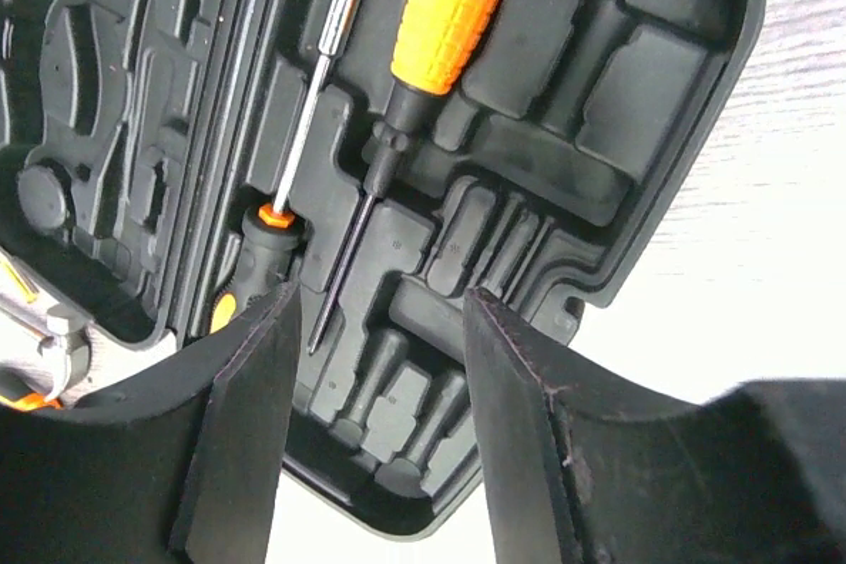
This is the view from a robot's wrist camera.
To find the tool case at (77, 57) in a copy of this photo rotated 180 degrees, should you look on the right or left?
Right
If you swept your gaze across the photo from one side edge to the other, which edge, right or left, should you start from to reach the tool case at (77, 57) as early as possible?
Left
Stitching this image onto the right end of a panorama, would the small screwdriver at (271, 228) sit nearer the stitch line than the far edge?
Yes
